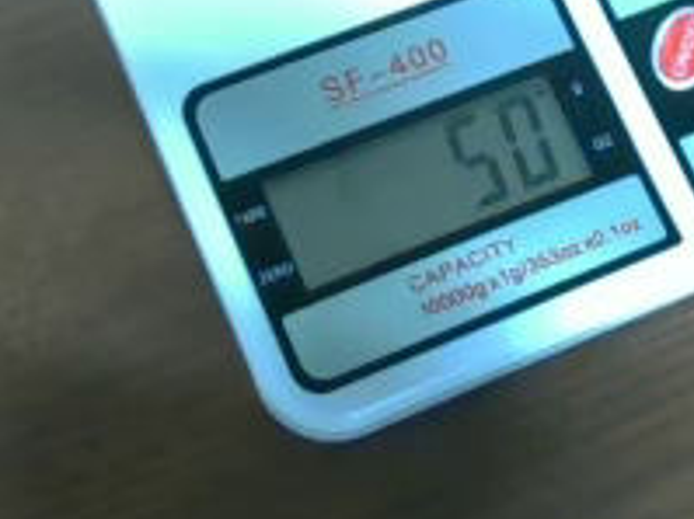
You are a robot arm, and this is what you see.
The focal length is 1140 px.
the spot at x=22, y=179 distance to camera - 21.4 cm
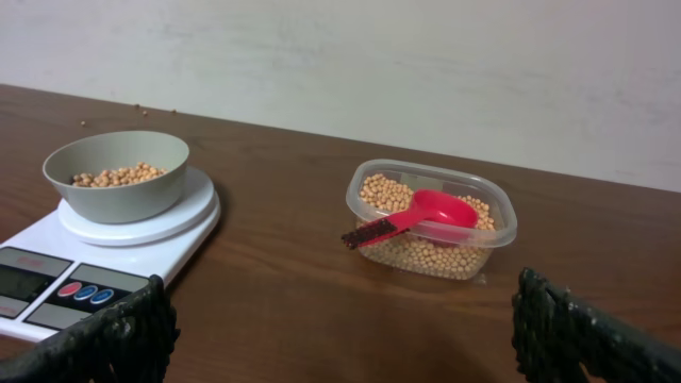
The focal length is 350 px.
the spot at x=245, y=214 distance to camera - 40.4 cm
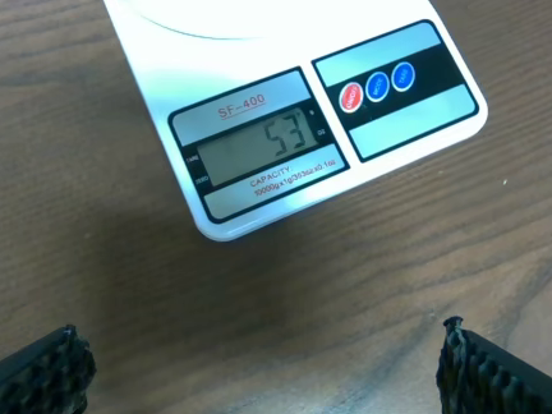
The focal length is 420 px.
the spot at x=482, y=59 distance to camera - 23.3 cm
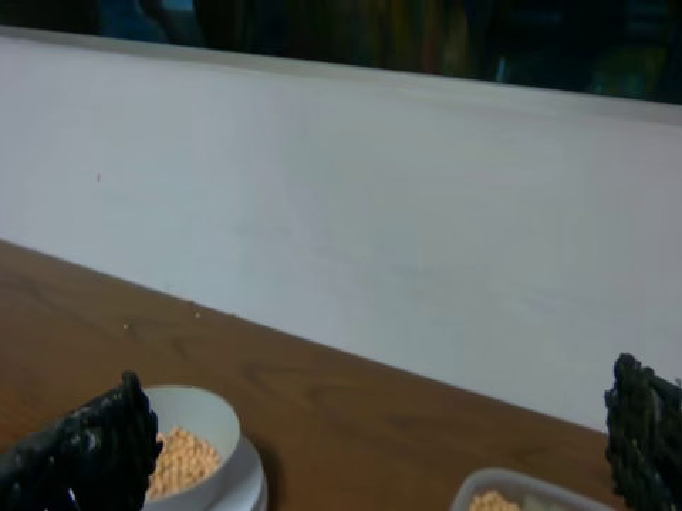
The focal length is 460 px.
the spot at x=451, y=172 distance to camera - 53.9 cm
